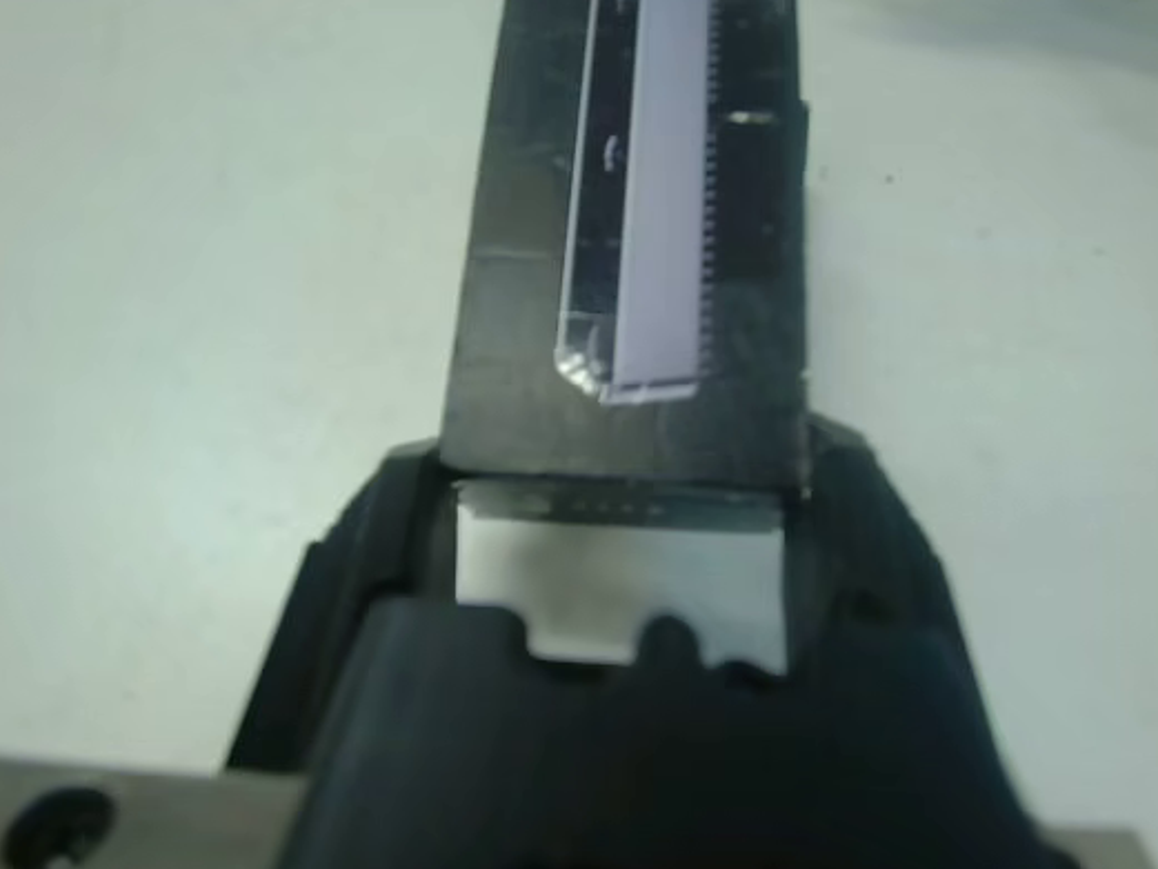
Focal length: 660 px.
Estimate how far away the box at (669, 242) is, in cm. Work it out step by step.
Physical size ≈ 5.1 cm
Edges: (470, 242), (801, 242)
Size in the image = 801 − 470 = 331 px
Depth = focal length × physical size / size in the image = 660 × 5.1 / 331 = 10.2 cm
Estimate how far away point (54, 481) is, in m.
0.14
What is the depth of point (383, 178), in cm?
18.3
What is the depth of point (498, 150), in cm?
10.6
